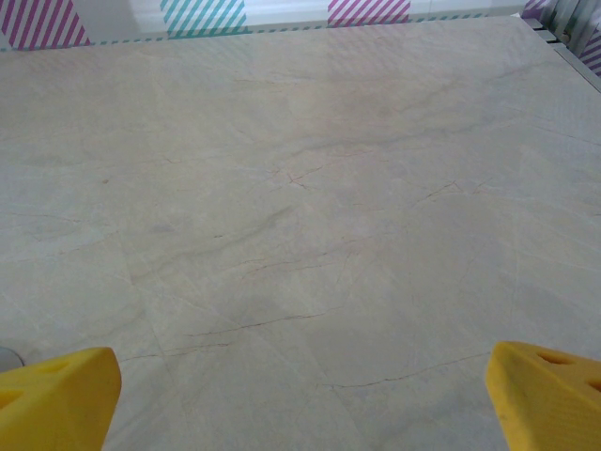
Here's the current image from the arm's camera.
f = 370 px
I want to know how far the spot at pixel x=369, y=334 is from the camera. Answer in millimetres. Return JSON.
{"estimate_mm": 168}

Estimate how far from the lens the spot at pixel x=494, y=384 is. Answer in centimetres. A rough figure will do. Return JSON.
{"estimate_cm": 9}

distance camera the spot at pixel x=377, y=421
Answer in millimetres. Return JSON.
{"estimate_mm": 144}

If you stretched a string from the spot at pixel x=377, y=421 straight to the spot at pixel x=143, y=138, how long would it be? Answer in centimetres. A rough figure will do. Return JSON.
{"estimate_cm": 24}

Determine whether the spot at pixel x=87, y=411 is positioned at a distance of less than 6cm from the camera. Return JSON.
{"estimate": false}

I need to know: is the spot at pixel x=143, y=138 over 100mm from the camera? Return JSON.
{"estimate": true}

